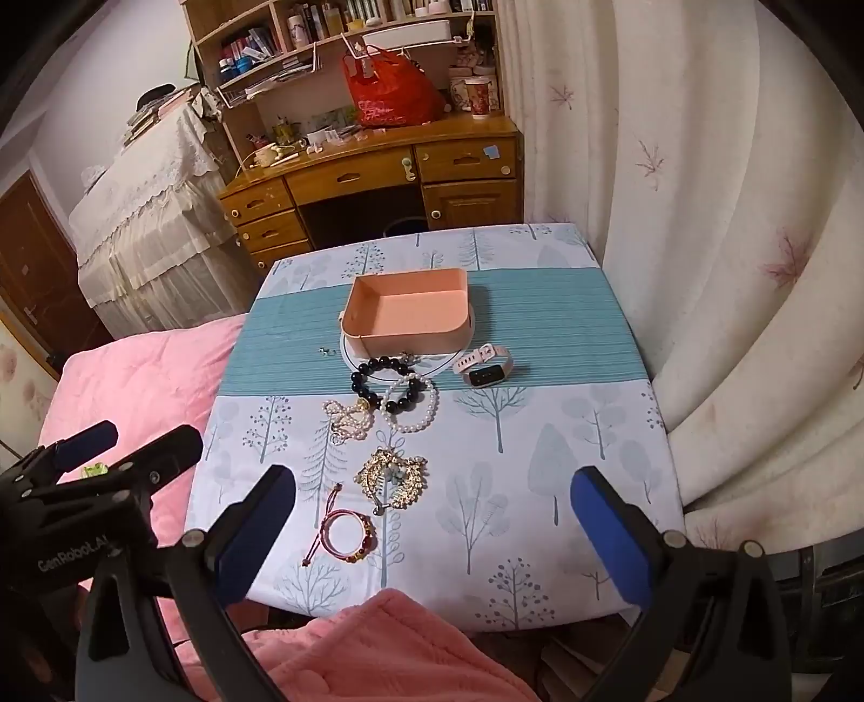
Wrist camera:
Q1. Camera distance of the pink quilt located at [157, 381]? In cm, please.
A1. 71.3 cm

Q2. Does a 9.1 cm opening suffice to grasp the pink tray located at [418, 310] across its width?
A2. nope

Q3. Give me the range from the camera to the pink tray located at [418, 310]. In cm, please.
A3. 50.2 cm

